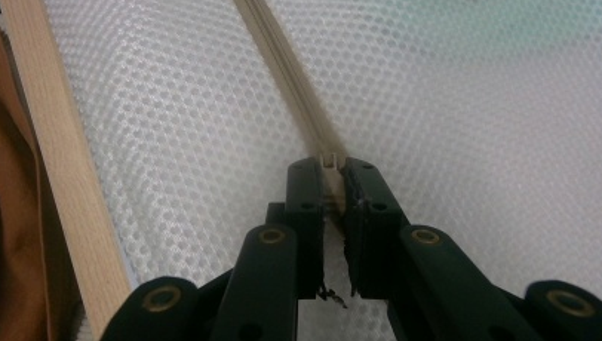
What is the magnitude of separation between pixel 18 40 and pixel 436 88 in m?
0.193

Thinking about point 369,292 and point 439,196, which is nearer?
point 369,292

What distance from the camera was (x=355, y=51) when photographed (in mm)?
141

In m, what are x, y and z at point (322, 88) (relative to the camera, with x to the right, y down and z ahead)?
(0.008, -0.031, 0.123)

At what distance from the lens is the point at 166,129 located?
0.360 feet

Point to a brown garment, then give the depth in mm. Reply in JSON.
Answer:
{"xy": [5, 217], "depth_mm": 164}

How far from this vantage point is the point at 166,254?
0.098 m

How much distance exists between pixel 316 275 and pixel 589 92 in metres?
0.151

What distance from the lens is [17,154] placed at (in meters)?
0.173

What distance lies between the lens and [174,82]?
117 millimetres

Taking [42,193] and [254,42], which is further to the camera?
[42,193]

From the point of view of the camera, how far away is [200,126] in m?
0.111

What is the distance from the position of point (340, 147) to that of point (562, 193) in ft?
0.334

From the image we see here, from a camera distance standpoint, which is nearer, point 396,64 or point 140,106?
point 140,106

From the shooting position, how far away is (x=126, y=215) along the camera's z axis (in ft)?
0.343

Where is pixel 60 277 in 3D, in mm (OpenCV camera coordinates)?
(-124, 55, 163)

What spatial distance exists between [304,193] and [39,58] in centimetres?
14.8

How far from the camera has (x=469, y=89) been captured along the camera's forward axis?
0.471 feet
